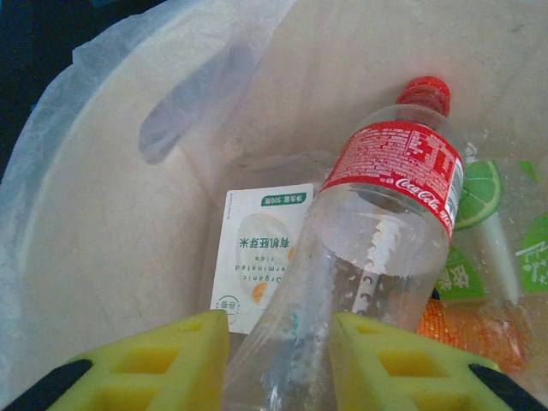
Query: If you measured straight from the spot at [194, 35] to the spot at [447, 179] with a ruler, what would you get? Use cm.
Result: The Euclidean distance from the spot at [194, 35] to the spot at [447, 179] measures 11.8 cm.
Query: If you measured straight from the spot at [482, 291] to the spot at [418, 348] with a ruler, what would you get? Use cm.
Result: The Euclidean distance from the spot at [482, 291] to the spot at [418, 348] measures 13.3 cm.
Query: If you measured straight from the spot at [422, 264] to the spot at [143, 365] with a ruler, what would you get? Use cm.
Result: The Euclidean distance from the spot at [422, 264] to the spot at [143, 365] measures 10.1 cm.
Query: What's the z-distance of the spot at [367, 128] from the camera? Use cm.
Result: From the viewpoint of this photo, the spot at [367, 128] is 16.3 cm away.
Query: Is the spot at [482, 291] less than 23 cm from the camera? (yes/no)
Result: Yes
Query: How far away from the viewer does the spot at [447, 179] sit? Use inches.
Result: In this image, the depth of the spot at [447, 179] is roughly 5.5 in.
